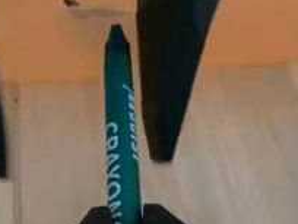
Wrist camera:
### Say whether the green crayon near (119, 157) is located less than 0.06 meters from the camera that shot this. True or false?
false

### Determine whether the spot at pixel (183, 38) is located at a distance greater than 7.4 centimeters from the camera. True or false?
true

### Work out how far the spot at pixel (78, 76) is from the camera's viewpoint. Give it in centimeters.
34.1 centimeters

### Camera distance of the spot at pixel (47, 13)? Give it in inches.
11.8 inches

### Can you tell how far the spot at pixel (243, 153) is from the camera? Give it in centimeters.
30.1 centimeters

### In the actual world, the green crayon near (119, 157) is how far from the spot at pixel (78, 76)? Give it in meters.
0.234 meters

